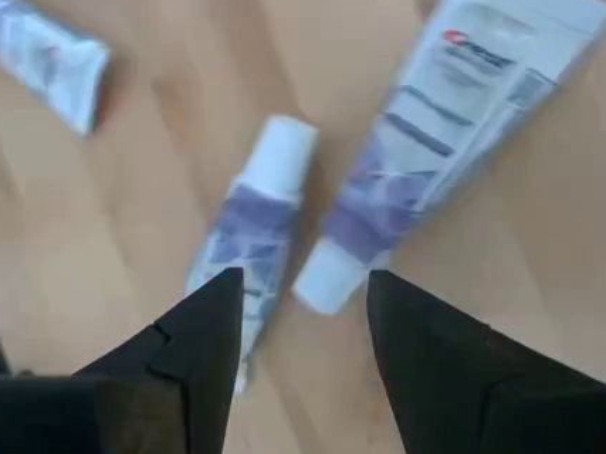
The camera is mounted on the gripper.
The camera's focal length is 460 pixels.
Quick one: gripper-relative move to the white toothpaste tube near (513, 26), all three components? Roughly is fine.
Right by 5 centimeters / up by 6 centimeters / forward by 3 centimeters.
